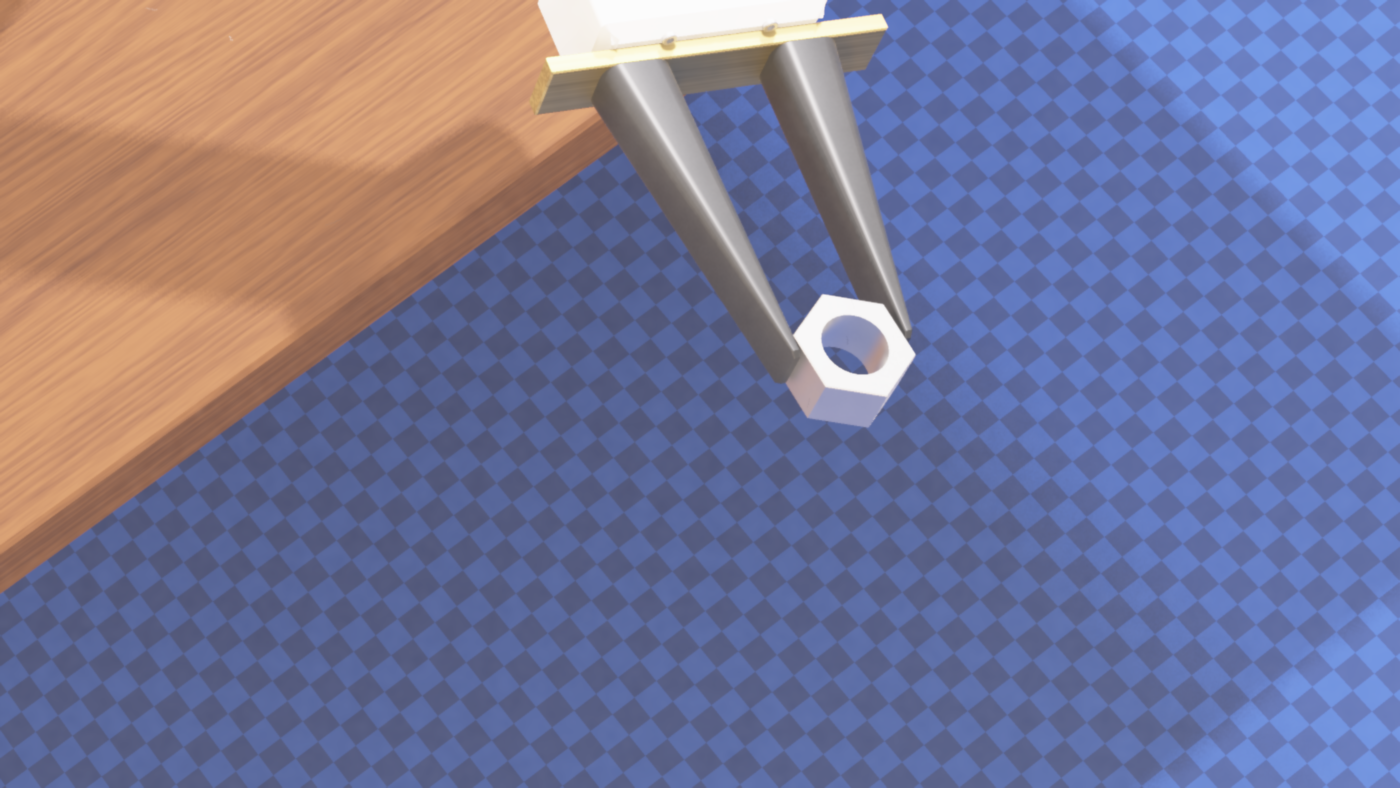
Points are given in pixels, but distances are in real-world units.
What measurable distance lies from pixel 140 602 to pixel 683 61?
3.115ft

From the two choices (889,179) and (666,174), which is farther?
(889,179)

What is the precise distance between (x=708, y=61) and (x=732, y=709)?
849 millimetres

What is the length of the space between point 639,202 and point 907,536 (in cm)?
26.0

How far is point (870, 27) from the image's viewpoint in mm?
1020

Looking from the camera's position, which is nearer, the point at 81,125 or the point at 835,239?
the point at 835,239

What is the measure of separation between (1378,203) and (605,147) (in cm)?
75.6

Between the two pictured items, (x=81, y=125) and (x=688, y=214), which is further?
(x=81, y=125)

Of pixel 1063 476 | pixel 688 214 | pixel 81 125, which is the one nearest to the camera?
pixel 688 214

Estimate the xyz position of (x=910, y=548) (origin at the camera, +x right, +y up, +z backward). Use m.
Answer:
(0.116, -0.085, -1.829)

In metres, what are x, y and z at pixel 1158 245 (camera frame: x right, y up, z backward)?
(0.259, 0.084, -1.884)

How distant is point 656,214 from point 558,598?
0.239 meters

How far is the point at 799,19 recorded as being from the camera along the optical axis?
1010mm

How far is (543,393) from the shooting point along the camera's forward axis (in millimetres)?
1889

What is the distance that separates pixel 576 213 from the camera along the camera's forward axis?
193.2cm

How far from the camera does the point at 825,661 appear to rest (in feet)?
5.934

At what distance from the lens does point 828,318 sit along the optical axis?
3.137 ft

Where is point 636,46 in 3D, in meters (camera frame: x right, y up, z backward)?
(-0.019, 0.103, -0.989)

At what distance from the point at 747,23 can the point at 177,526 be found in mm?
950

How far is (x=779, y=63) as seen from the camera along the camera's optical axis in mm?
1006

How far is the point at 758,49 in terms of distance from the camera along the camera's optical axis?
1.004 m

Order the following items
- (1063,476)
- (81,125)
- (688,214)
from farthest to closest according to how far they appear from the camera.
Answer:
(1063,476) → (81,125) → (688,214)

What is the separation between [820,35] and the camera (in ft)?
3.321
